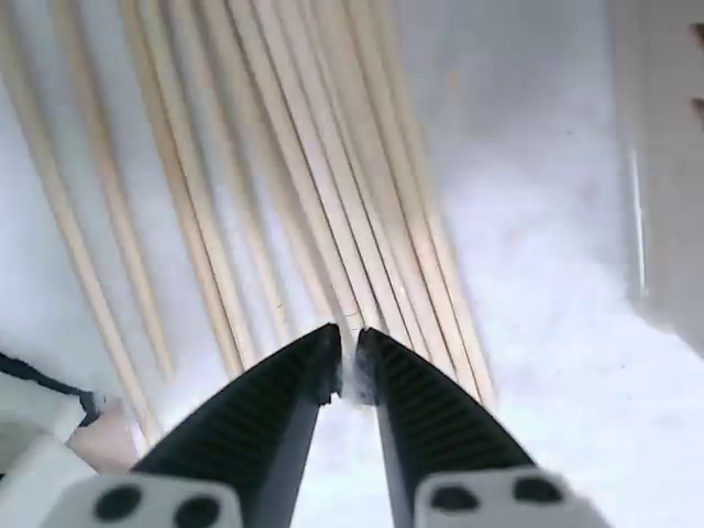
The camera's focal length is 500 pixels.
(1) Which object lies further away from the lens, point (187, 472) or point (600, 259)?
1) point (187, 472)
2) point (600, 259)
Solution: 2
(2) What is the depth separation between point (166, 139) and point (22, 348), the farther of the two?
1) 0.035 m
2) 0.066 m
3) 0.127 m
4) 0.018 m
Solution: 1
(3) Is point (444, 74) less than 0.08 m from the camera?
1) No
2) Yes
Solution: 1
(4) nearer the camera? point (572, 338) or point (69, 178)
1) point (572, 338)
2) point (69, 178)
Solution: 2
(5) Give the 3D distance separating point (22, 348) and point (166, 139).
1) 0.024 m
2) 0.052 m
3) 0.111 m
Solution: 3
